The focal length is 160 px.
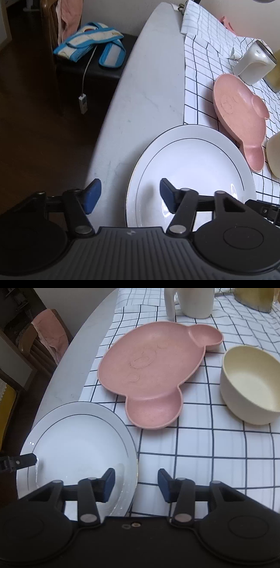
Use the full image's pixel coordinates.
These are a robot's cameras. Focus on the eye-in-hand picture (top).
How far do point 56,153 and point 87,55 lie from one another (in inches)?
22.79

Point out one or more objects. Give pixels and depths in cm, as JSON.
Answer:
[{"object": "bench", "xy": [149, 90], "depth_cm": 25.3}]

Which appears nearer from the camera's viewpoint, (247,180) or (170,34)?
(247,180)

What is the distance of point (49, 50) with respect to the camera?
0.504m

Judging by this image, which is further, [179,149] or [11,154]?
[11,154]

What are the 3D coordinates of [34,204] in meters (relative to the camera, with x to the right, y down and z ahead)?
(-0.060, 0.038, 0.072)

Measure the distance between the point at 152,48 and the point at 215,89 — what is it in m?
0.161

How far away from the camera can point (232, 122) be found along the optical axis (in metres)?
0.284

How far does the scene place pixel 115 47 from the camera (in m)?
0.717

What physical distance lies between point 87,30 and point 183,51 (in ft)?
2.026

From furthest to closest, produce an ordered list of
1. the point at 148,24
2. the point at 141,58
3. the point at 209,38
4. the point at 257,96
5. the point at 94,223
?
the point at 209,38
the point at 148,24
the point at 257,96
the point at 141,58
the point at 94,223

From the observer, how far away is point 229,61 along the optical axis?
0.428 m

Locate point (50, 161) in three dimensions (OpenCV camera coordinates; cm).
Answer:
(-52.3, 12.6, 82.8)

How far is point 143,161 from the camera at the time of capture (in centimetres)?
17.1

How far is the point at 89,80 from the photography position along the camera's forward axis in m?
0.676

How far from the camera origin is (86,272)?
35mm

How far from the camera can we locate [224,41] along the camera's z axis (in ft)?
1.517

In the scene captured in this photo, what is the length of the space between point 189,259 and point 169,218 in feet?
0.489
